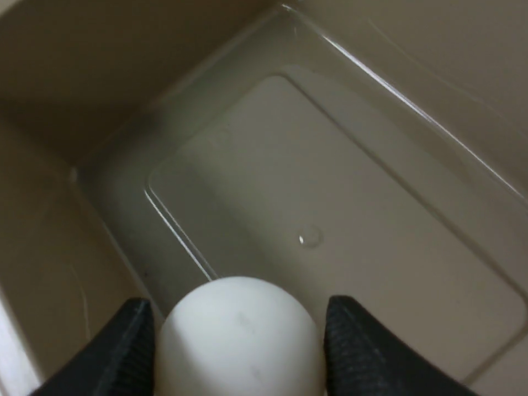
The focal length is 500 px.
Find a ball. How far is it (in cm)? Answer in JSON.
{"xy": [239, 344], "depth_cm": 9.8}
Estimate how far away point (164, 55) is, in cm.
27.9
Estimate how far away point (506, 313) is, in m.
0.209
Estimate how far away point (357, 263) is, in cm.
23.0
